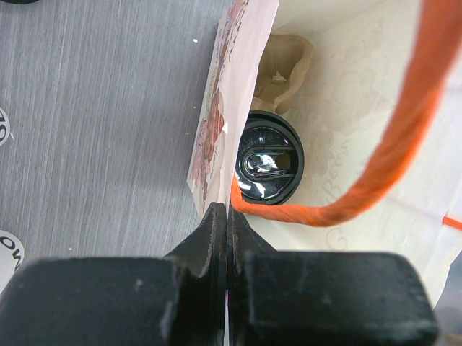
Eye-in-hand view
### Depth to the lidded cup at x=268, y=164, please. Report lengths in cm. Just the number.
23.7

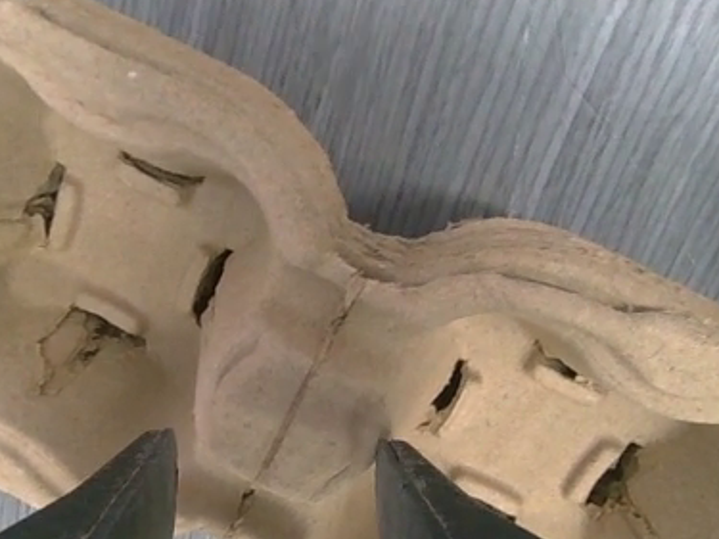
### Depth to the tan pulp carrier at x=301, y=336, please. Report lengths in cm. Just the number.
14.2

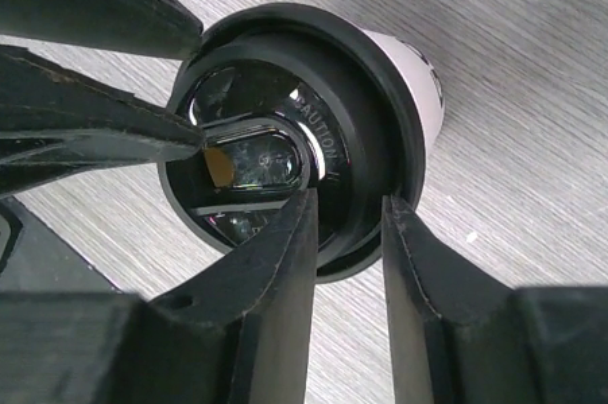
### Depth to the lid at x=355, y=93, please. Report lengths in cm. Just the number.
14.5

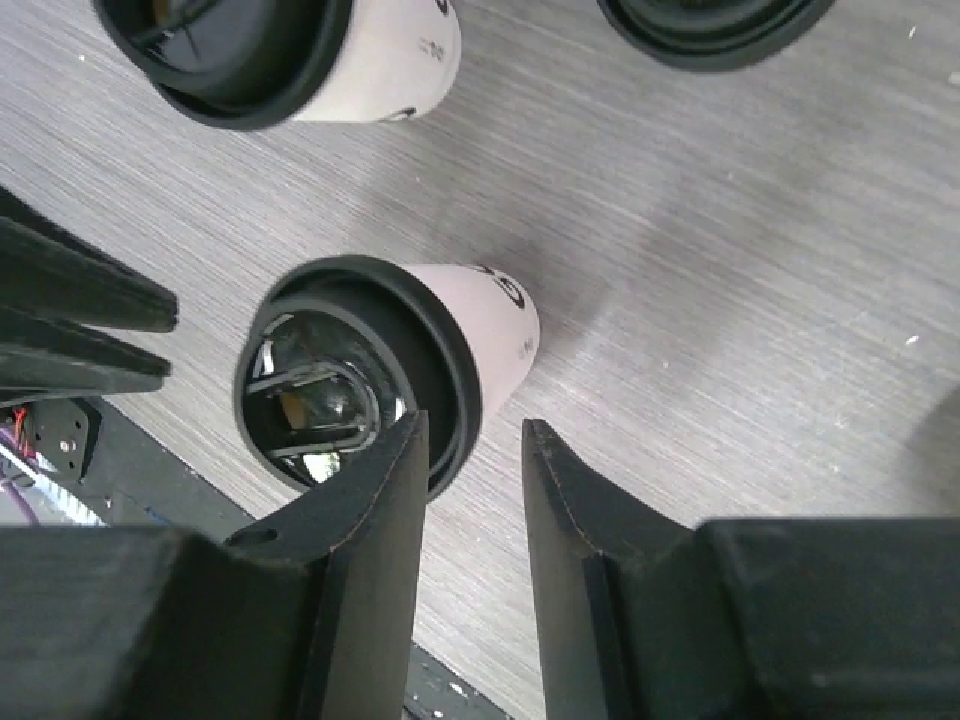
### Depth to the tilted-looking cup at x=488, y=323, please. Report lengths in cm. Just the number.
20.6

